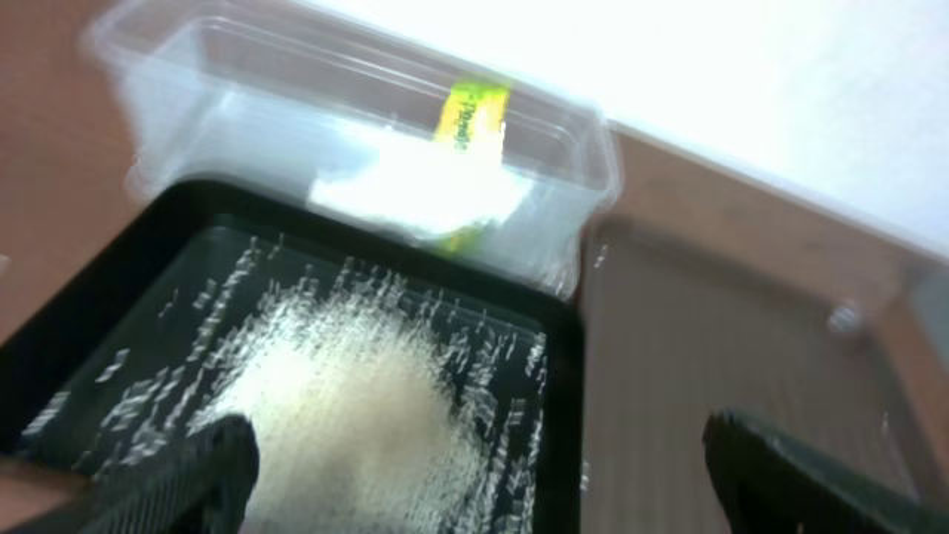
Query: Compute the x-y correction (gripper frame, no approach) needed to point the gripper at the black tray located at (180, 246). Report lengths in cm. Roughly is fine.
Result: left by 19 centimetres, down by 5 centimetres
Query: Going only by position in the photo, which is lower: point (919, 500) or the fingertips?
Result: point (919, 500)
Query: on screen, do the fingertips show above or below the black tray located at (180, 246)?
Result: below
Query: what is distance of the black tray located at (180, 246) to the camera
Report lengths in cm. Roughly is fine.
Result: 30 centimetres
